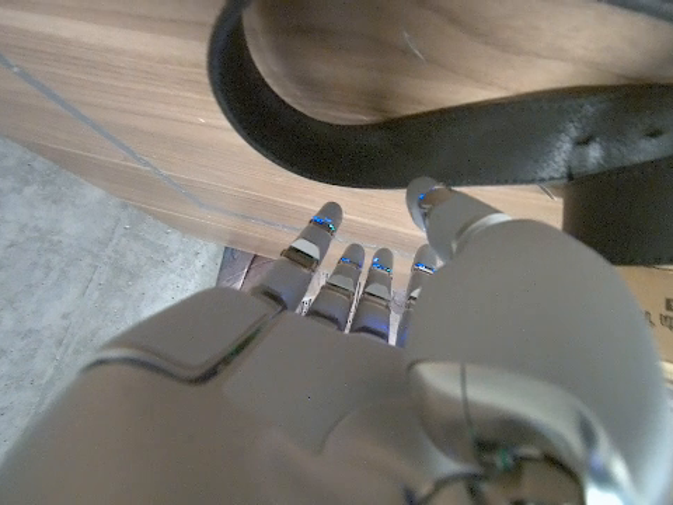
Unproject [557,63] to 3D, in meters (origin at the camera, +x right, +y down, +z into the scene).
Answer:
(0.082, -0.065, 0.106)

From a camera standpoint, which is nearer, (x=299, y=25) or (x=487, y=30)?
(x=487, y=30)

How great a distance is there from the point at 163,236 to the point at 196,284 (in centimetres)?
12.2

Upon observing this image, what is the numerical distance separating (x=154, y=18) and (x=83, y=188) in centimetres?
49.5

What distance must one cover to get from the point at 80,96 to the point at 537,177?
33.2 centimetres

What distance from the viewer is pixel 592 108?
0.364ft

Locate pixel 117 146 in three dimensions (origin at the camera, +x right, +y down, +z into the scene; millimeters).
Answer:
(-218, -99, 361)

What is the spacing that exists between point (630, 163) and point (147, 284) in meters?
0.777

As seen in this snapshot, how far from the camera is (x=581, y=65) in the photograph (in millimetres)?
103

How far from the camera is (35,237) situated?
0.516 m

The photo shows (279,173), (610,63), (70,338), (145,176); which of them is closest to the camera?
(610,63)

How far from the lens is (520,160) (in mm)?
133

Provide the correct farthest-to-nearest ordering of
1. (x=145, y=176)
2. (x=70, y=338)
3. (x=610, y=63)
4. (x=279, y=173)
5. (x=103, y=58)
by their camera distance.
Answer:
(x=70, y=338) → (x=145, y=176) → (x=279, y=173) → (x=103, y=58) → (x=610, y=63)

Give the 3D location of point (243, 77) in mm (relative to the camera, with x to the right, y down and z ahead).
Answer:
(-42, -75, 157)

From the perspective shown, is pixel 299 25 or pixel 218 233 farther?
pixel 218 233

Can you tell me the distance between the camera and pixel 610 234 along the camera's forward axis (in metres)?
0.111

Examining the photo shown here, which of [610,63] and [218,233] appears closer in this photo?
[610,63]

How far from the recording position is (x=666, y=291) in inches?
7.63

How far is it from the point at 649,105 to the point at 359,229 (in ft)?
0.864

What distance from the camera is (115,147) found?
366 mm

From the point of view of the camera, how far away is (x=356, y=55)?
13.9 centimetres

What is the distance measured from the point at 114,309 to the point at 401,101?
26.72 inches

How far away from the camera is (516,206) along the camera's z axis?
19.6 cm
